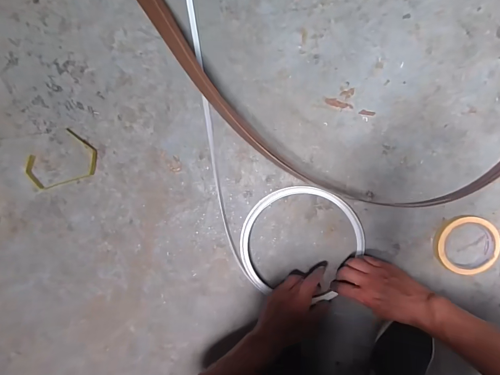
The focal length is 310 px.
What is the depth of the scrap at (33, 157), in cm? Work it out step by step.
Opposite edges: (35, 185), (91, 144)
Physical size ≈ 13.3 cm
Size in the image = √((91 - 35)² + (185 - 144)²) = 69 px
Distance = focal length · physical size / size in the image = 310 · 13.3 / 69 = 59.8 cm
